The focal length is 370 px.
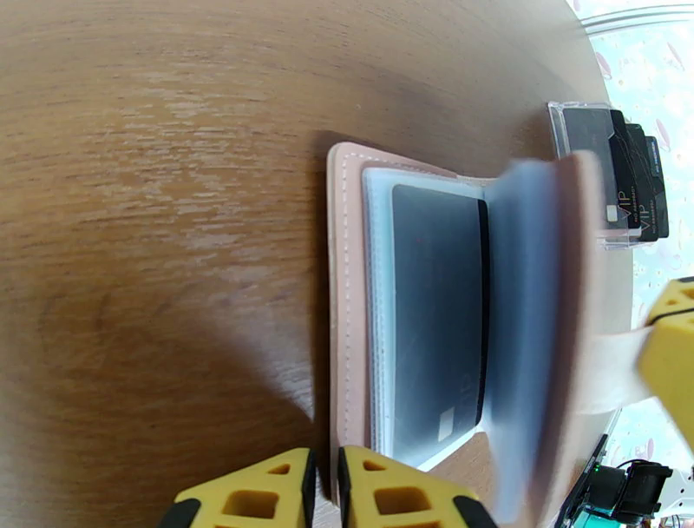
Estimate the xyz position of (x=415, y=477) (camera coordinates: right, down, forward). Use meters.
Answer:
(0.018, 0.044, 0.069)

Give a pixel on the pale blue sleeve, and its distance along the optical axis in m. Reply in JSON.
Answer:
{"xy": [382, 261], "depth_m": 0.091}

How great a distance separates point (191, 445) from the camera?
0.07 meters

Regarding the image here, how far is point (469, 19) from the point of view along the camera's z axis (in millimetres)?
134

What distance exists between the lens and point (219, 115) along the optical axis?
0.238 ft

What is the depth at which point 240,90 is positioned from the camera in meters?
0.07

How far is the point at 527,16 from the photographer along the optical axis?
18.8 centimetres

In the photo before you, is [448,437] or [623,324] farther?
[623,324]

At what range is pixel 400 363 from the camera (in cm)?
9.4

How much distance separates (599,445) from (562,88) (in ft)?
1.54

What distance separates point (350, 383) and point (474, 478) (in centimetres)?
10.5

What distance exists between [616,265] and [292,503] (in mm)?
430

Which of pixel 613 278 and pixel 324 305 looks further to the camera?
pixel 613 278

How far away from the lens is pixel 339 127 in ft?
0.30

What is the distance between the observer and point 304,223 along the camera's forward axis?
8.6cm

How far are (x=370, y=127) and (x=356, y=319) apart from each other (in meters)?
0.05

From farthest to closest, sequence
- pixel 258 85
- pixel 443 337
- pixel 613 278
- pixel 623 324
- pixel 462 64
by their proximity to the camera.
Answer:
pixel 623 324 > pixel 613 278 > pixel 462 64 > pixel 443 337 > pixel 258 85

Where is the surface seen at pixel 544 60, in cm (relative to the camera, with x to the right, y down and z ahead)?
(15.4, -15.5, 19.4)
